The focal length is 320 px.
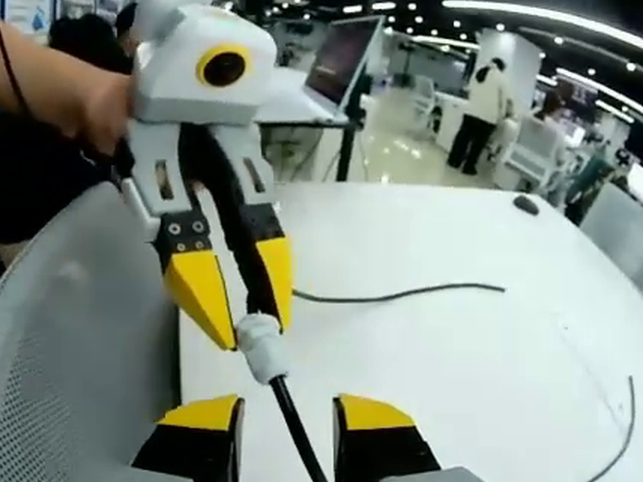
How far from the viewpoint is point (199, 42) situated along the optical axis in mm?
119

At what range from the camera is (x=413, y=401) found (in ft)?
1.001

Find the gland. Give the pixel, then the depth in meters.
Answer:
(257,344), 0.131 meters

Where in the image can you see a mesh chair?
(68, 382)

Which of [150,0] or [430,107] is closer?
[150,0]

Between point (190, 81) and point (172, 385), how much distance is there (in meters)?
0.292

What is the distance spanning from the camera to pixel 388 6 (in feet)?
15.987

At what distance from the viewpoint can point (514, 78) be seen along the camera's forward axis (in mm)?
4538

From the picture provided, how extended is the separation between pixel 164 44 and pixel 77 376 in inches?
9.48

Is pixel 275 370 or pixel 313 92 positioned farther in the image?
pixel 313 92

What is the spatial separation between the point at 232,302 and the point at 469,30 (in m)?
6.784

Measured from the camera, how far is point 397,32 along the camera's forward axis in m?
5.078

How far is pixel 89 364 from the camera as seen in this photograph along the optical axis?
19.4cm

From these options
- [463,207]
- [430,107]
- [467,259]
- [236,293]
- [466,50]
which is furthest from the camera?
[466,50]

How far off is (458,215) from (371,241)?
0.295 meters

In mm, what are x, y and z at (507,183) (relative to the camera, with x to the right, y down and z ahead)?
(2004, -599, 2949)

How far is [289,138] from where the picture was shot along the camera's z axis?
2.602 meters

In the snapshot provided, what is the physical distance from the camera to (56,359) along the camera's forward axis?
16.4 centimetres

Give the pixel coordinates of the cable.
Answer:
(298, 433)

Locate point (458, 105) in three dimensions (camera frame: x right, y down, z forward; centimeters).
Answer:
(182.9, -171.9, 358.2)
